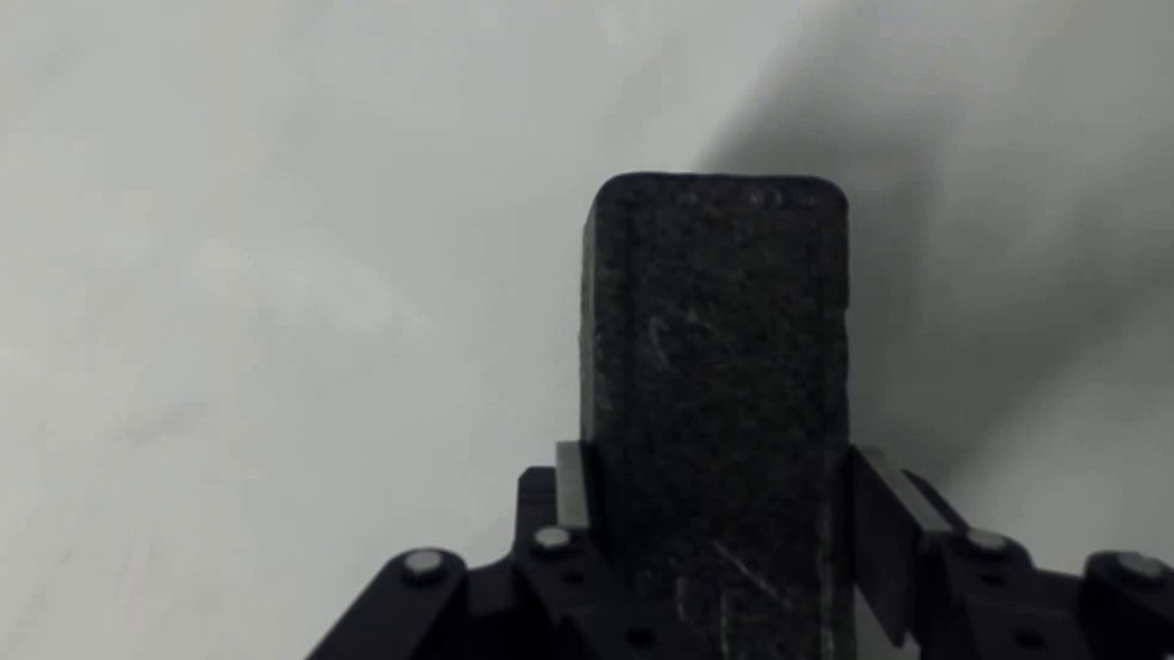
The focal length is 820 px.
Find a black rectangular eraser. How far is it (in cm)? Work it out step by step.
Pixel: (717, 250)
Endpoints: (582, 427), (847, 423)
Size in pixels = sqrt((847 - 582)^2 + (427 - 423)^2) = 265 px
Real size: about 5.0 cm
Depth = focal length * real size / size in pixels = 820 * 5.0 / 265 = 15.5 cm
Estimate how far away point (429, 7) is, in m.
0.248
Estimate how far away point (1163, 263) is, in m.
0.194
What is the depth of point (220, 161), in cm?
25.3
